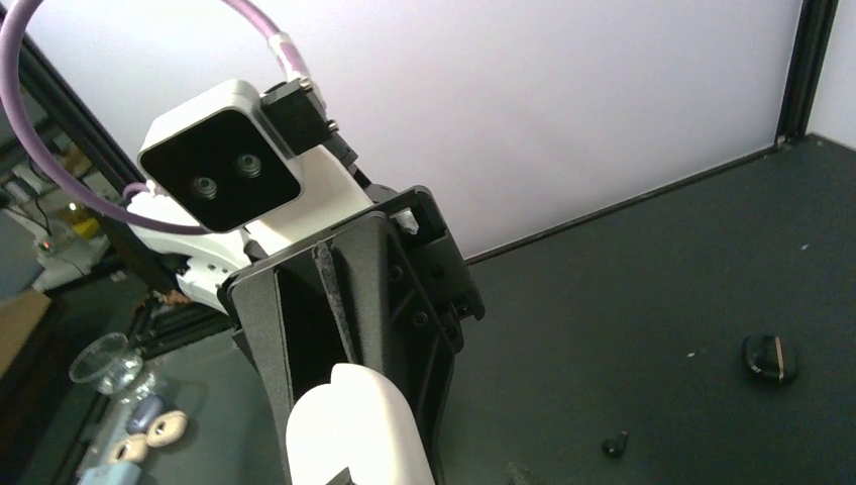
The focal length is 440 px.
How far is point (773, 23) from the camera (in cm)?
63.8
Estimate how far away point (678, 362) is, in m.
0.49
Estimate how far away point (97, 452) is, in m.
0.66
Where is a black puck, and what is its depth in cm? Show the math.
Location: (770, 356)
Edge pixels: (769, 334), (769, 383)
Span in pixels = 383 - 334 = 49 px
True span ≈ 5.3 cm
Distance from the camera = focal length * true span / span in pixels = 440 * 5.3 / 49 = 47.6 cm
